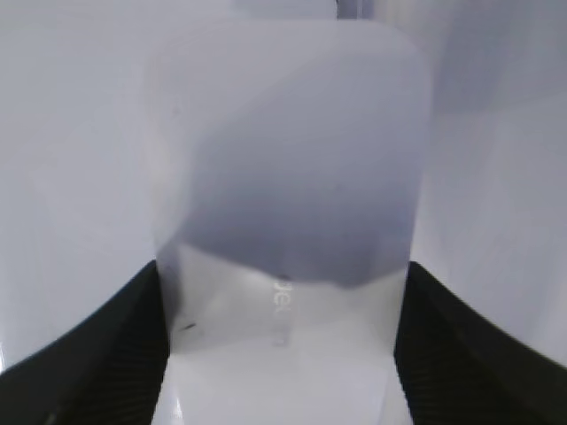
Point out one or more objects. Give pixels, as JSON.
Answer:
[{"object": "eraser", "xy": [283, 159]}]

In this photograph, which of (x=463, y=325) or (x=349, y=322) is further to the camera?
(x=349, y=322)

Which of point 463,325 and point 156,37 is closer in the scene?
point 463,325

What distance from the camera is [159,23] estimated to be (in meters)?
0.226

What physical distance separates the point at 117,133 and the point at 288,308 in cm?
16.7

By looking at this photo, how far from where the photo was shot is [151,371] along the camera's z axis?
98 mm

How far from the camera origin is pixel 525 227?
0.274 metres

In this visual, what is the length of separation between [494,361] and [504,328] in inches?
9.79

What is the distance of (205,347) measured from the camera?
0.117 meters

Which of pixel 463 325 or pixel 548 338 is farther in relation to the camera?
pixel 548 338

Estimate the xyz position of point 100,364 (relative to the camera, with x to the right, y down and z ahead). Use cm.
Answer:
(-3.1, 2.8, 7.3)

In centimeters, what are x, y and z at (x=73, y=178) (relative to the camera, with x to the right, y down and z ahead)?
(-11.5, -1.0, 23.9)

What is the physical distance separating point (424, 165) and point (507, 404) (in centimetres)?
21.0

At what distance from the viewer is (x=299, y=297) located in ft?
0.359

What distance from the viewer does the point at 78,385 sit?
0.217 feet

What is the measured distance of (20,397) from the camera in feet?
0.204

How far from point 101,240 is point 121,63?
9.8 cm

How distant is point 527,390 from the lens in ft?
0.210
